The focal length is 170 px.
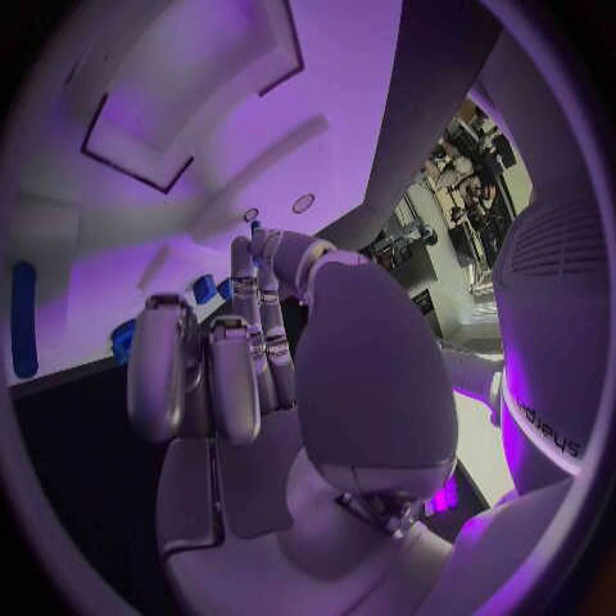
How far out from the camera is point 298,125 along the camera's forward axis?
7.7cm

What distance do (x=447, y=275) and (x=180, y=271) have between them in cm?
320.9

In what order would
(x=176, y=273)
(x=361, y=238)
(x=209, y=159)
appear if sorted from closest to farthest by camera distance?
(x=209, y=159), (x=176, y=273), (x=361, y=238)

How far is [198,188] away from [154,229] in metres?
0.035

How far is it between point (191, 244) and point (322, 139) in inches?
4.39

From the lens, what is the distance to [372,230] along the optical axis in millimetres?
431

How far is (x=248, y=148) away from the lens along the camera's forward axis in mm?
75

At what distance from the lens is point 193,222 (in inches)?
3.75

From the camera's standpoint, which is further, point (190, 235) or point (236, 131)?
point (190, 235)

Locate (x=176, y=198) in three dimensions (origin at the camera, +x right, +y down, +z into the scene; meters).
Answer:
(-0.071, -0.048, 0.073)

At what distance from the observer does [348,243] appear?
1.338ft

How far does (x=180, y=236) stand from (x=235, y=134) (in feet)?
0.225

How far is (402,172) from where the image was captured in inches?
7.84

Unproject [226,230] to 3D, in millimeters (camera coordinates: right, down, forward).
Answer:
(-61, -48, 121)

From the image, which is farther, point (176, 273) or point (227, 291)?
point (227, 291)

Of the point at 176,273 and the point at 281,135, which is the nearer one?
the point at 281,135

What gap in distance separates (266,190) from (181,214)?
57mm

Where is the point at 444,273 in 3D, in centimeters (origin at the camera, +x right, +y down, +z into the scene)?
(225.5, -42.0, 221.9)

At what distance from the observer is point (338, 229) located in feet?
0.922

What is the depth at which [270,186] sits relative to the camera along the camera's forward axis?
106mm

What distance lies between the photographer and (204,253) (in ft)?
0.426

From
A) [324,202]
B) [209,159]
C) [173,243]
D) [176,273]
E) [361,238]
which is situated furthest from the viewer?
[361,238]
